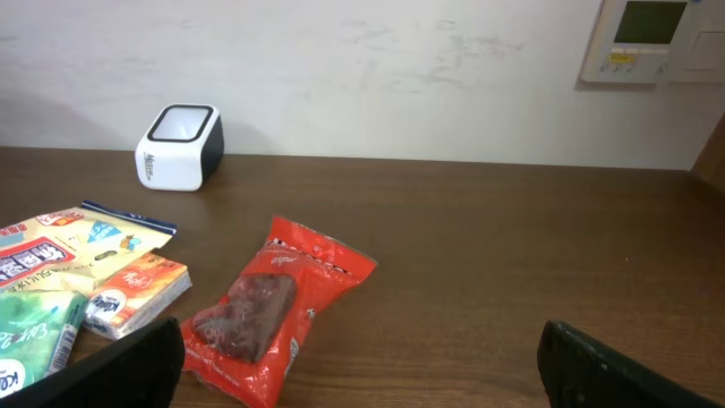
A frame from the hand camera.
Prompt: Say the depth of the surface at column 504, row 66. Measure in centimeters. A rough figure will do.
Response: approx. 56 cm

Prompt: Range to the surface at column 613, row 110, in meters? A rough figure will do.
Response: approx. 0.59 m

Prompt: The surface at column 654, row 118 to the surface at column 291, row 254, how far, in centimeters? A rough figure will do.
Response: approx. 63 cm

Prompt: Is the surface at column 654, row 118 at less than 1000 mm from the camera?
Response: yes

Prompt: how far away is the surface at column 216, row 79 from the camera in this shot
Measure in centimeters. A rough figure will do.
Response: approx. 57 cm

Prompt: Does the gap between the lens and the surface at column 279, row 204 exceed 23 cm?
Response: yes

